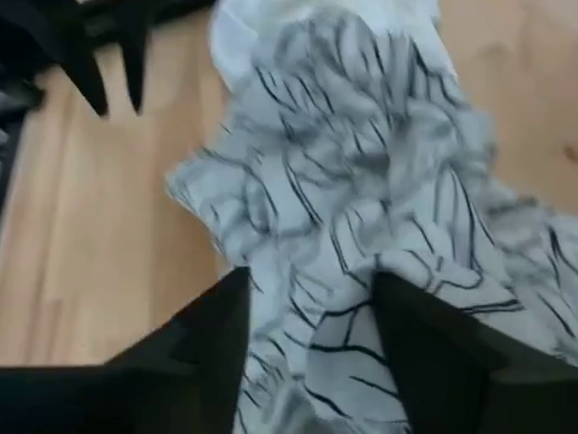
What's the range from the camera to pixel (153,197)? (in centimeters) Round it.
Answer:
29
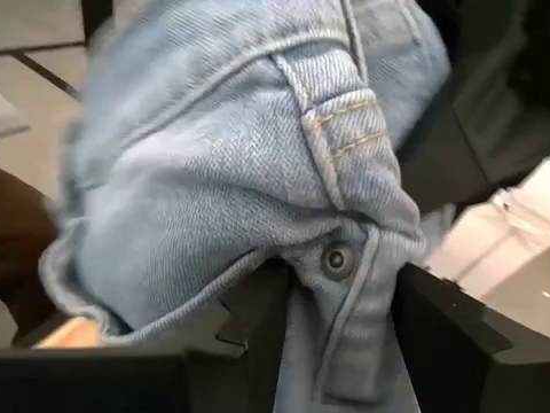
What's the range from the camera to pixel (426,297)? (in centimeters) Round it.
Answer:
8
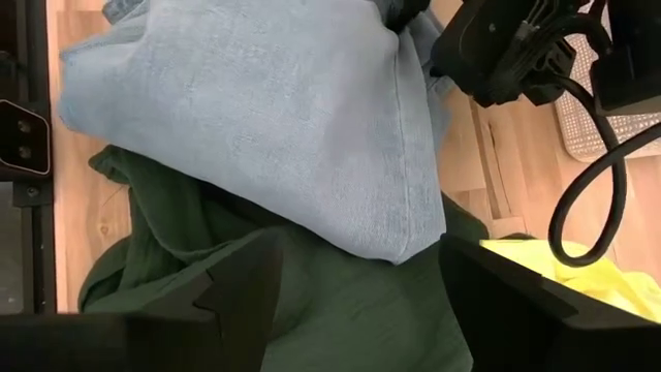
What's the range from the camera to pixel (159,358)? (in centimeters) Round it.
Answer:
4
